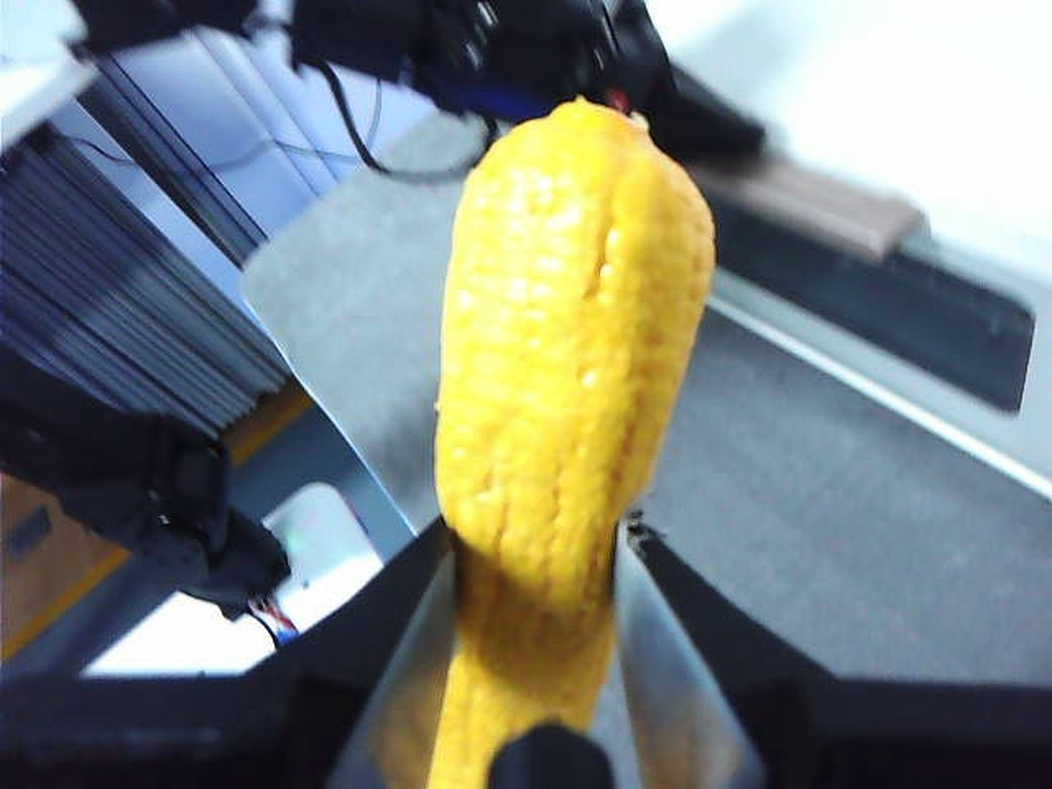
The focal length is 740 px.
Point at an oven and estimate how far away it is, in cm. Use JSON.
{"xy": [921, 321], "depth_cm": 36.1}
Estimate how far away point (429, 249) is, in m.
0.717
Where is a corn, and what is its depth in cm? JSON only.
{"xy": [567, 378], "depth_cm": 11.1}
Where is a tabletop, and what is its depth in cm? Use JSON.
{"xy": [789, 477], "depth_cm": 45.5}
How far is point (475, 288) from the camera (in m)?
0.113
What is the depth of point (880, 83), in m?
0.323
